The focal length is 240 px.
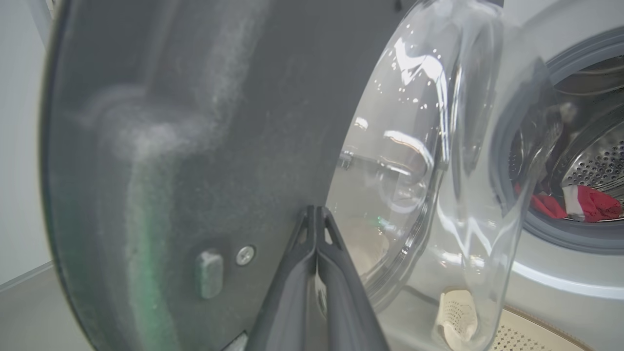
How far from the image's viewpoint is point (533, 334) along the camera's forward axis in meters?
0.401

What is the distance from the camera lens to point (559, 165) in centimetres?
38.4

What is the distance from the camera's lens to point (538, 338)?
398 mm

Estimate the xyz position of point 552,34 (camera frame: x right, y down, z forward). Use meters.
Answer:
(0.303, -0.175, 0.283)

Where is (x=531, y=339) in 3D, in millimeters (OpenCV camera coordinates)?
(392, 298, 405)

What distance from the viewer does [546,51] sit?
0.967ft

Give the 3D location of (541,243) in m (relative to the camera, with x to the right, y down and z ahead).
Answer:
(0.377, 0.117, 0.379)

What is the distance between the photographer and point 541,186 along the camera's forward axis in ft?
1.318

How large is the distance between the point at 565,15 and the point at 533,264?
14.89 inches

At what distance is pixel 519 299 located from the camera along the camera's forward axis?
41.5cm

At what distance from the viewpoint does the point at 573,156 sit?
36.9 cm

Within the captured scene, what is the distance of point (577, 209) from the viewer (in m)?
0.377

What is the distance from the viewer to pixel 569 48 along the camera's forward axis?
0.281 m
